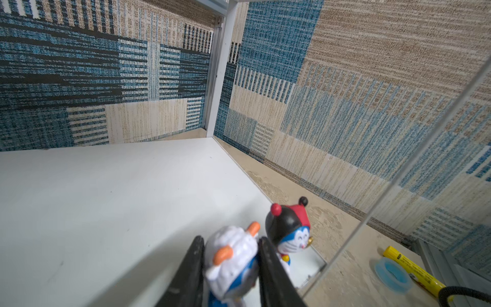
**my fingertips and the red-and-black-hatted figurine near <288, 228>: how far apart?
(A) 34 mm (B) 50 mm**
A

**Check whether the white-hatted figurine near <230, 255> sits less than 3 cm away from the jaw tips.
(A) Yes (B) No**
A

